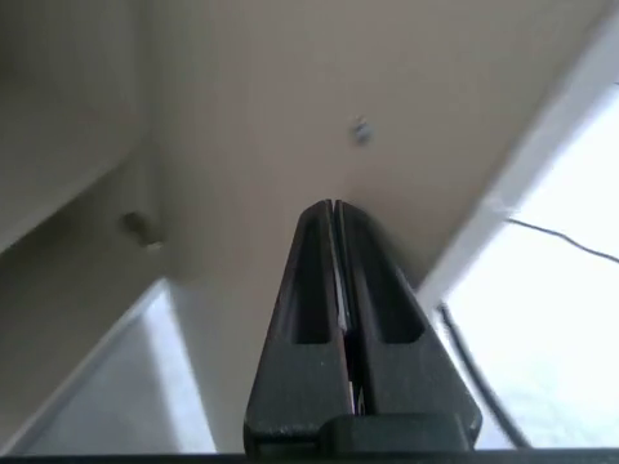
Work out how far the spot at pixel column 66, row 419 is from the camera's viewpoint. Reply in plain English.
Measured from the camera, the spot at pixel column 66, row 419 is 61.3 cm away.

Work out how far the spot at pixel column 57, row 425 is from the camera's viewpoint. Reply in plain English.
Measured from the camera, the spot at pixel column 57, row 425 is 60.4 cm away.

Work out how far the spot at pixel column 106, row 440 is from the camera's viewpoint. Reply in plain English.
Measured from the camera, the spot at pixel column 106, row 440 is 61.7 cm away.

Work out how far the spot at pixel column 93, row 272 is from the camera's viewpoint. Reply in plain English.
Measured from the camera, the spot at pixel column 93, row 272 is 60.2 cm away.

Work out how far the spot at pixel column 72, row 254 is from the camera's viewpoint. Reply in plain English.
Measured from the camera, the spot at pixel column 72, row 254 is 60.9 cm away.

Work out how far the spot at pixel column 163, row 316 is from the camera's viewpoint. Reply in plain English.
Measured from the camera, the spot at pixel column 163, row 316 is 74.8 cm away.

